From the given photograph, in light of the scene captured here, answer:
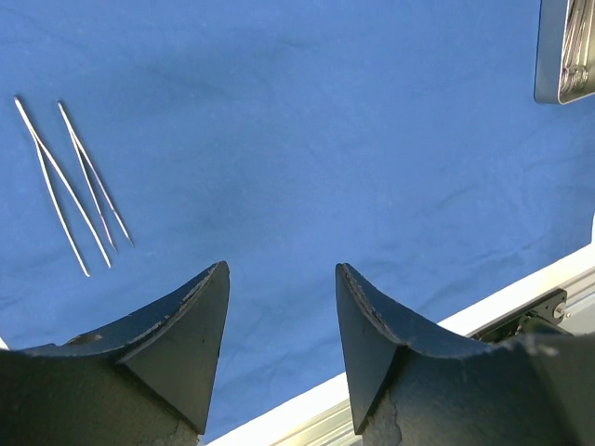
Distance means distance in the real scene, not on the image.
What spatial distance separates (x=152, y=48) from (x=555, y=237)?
0.584 metres

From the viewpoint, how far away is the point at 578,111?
1.544ft

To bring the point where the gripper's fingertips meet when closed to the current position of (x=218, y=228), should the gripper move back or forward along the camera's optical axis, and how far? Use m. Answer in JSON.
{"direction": "forward", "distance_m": 0.174}

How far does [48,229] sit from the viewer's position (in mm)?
269

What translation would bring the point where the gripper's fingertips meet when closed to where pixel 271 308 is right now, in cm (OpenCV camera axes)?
(-2.0, 6.5, 22.2)

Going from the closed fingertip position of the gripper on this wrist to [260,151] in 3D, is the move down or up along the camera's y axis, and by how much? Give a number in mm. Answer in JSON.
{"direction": "up", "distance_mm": 82}

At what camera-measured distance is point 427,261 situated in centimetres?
44.3

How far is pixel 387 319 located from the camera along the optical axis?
0.087m

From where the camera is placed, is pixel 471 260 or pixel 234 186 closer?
pixel 234 186

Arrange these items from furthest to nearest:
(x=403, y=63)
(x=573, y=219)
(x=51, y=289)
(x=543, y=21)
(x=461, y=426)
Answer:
1. (x=573, y=219)
2. (x=543, y=21)
3. (x=403, y=63)
4. (x=51, y=289)
5. (x=461, y=426)

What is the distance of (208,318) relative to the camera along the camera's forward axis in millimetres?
115

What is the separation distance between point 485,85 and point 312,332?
1.087ft

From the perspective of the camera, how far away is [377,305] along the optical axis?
0.097 meters

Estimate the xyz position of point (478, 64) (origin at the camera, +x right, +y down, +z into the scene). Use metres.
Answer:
(0.194, -0.172, 0.384)

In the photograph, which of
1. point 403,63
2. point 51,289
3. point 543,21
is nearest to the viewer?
point 51,289

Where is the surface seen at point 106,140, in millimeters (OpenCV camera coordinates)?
(-140, -64, 268)

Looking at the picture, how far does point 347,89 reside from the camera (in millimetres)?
333

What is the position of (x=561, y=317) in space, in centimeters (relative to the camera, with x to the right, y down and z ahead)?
(46.3, 15.7, 62.8)

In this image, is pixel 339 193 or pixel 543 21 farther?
pixel 543 21

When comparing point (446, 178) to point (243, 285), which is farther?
point (446, 178)

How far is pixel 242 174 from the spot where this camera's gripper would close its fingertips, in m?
0.184

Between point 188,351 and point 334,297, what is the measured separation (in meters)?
0.318

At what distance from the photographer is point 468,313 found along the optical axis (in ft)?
1.709

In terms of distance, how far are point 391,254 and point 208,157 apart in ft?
0.758

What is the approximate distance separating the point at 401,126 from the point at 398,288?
18.9 cm

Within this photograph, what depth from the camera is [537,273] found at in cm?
55.9

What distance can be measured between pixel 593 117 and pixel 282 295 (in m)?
0.481
